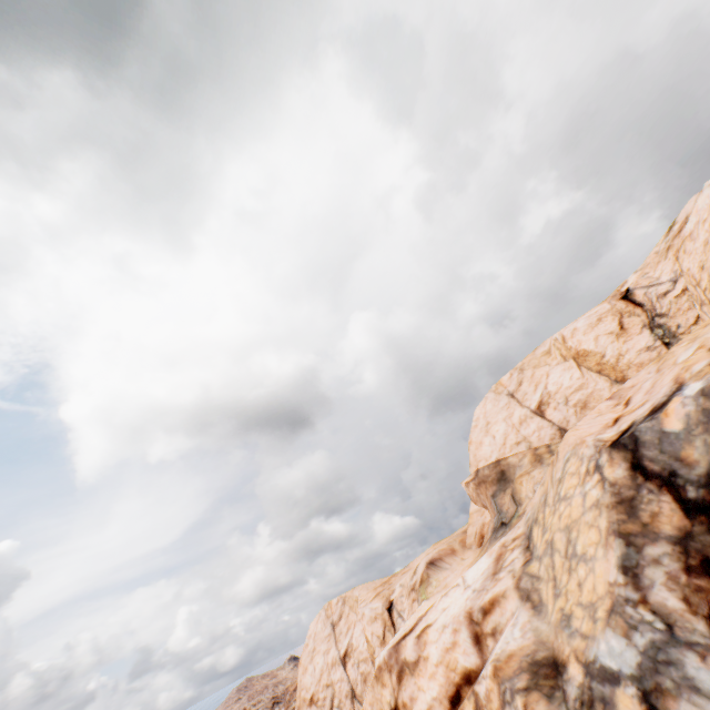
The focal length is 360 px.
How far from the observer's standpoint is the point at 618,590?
9.95 metres

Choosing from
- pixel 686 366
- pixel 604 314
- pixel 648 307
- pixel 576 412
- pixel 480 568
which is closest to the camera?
pixel 686 366

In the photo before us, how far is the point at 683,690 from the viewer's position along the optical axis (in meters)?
7.76

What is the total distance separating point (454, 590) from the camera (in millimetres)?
16781

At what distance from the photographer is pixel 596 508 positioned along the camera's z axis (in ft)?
38.5

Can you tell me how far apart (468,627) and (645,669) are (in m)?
7.54

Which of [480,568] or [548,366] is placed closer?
[480,568]

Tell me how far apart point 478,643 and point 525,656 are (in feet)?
9.54

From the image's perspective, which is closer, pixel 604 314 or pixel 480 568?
pixel 480 568

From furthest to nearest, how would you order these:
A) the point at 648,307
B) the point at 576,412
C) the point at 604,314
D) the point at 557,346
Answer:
the point at 557,346 → the point at 576,412 → the point at 604,314 → the point at 648,307

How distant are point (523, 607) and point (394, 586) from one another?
32.4 m

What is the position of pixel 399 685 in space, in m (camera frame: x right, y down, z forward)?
(2.00, 14.71, 15.82)

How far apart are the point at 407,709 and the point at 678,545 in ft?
43.3

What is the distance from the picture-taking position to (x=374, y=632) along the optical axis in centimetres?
3825

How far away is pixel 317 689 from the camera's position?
44625mm

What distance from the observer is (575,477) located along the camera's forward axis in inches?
527

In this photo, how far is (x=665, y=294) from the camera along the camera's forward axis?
24.4 m

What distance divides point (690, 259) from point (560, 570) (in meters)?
16.7

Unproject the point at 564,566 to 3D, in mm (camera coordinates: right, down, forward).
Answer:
(7303, 7381, 12398)

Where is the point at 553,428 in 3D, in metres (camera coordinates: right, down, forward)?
(18.48, 6.88, 33.12)

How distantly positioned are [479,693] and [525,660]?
237 centimetres

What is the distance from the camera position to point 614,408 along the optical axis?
583 inches
